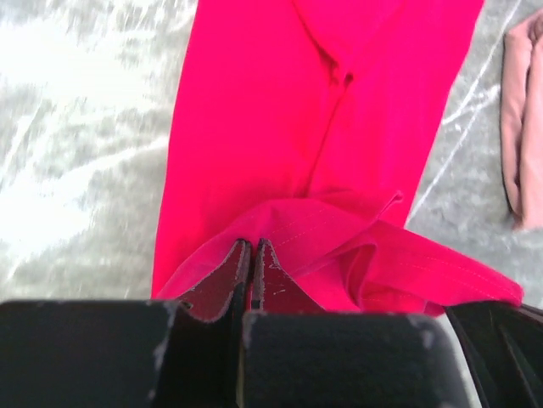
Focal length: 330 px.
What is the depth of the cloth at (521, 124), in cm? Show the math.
Real size: about 20.7 cm
Endpoints: (521, 23), (521, 229)
Apparent size = 229 - 23 = 206 px
Depth = focal length * real size / apparent size = 330 * 20.7 / 206 = 33.2 cm
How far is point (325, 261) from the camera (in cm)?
17.3
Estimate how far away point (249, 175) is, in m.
0.248
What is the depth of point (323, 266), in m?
0.180
